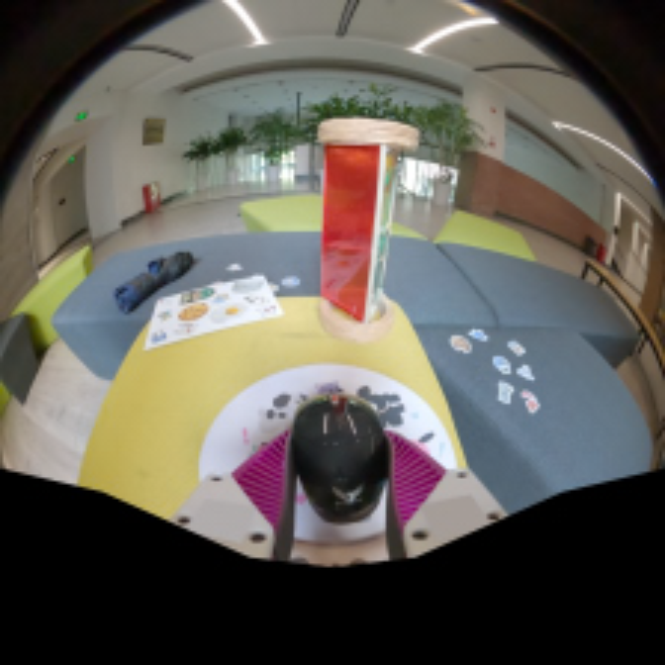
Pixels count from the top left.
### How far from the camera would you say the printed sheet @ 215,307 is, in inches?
14.8

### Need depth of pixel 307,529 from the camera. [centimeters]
14.9

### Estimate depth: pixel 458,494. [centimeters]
7.5

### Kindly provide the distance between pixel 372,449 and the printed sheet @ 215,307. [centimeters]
34.1

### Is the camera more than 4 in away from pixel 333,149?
Yes

